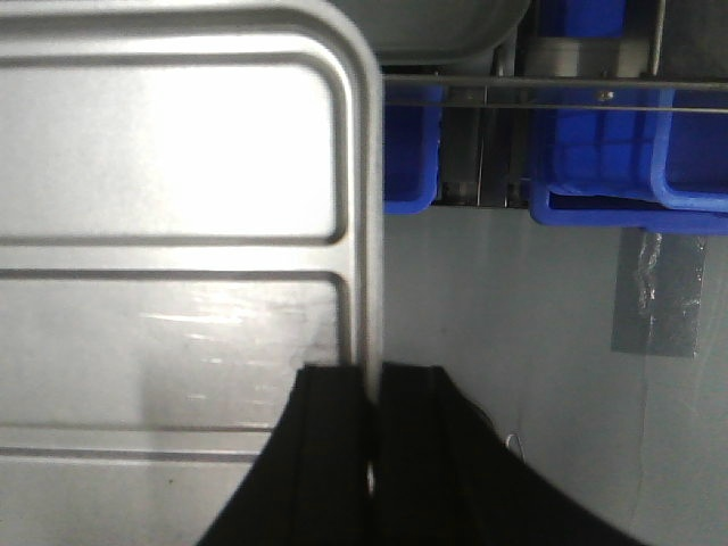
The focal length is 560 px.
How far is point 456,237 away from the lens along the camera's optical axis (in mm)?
1127

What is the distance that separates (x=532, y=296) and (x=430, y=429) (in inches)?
34.01

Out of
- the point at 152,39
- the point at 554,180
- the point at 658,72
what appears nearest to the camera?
the point at 152,39

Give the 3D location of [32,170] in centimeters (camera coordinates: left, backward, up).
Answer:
(7.7, -13.2, 2.0)

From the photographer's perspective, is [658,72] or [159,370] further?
[658,72]

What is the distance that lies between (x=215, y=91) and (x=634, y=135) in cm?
53.7

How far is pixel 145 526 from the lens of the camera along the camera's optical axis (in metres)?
0.15

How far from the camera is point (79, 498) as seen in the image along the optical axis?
15.0 cm

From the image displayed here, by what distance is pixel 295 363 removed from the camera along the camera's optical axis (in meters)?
0.14

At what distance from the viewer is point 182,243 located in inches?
5.24

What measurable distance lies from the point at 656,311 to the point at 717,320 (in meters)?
0.14

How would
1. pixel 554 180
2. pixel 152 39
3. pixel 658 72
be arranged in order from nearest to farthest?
pixel 152 39 < pixel 658 72 < pixel 554 180

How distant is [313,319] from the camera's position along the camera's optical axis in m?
0.13

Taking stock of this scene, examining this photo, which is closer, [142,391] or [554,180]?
[142,391]

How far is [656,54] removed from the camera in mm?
244

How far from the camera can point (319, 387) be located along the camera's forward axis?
0.345 feet

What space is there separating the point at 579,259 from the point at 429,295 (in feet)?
1.13

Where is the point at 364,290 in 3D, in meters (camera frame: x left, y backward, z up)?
(0.000, -0.130, -0.008)

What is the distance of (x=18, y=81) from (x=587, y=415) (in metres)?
0.98

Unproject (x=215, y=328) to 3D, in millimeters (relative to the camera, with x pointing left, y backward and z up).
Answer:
(36, -137, -18)

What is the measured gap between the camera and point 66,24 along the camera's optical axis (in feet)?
0.40

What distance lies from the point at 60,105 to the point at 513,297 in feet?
2.79

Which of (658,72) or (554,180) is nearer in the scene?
(658,72)
